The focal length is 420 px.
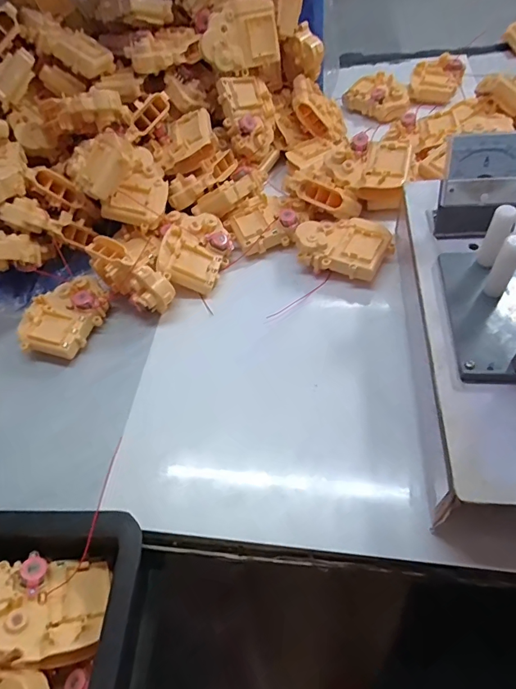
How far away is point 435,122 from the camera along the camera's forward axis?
0.542 metres

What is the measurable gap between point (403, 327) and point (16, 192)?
42.6 cm

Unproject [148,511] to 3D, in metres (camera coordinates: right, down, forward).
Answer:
(-0.089, 0.135, 0.343)

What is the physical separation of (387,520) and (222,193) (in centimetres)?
37.8

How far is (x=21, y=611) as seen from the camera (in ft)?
0.973

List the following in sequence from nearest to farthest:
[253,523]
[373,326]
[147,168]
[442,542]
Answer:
[442,542]
[253,523]
[373,326]
[147,168]

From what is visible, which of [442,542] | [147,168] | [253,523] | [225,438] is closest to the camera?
[442,542]

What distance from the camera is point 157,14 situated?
514 mm

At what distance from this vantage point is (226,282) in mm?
479

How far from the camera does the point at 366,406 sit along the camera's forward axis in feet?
1.236

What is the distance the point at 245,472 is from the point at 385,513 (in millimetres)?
120

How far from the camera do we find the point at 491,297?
0.328 meters

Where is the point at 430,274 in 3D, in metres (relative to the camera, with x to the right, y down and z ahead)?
(0.147, -0.059, 0.359)

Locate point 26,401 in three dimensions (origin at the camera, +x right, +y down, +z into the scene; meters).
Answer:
(-0.227, 0.056, 0.414)

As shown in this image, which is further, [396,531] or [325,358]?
[325,358]

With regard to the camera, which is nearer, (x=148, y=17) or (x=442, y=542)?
(x=442, y=542)

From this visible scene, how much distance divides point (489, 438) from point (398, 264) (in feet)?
0.795

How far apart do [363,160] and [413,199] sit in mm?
107

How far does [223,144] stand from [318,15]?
0.658 ft

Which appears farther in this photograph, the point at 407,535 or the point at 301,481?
the point at 301,481

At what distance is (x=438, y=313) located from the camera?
0.334 metres

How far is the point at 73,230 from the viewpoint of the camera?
0.486 meters

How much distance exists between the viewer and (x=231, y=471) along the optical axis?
1.219ft
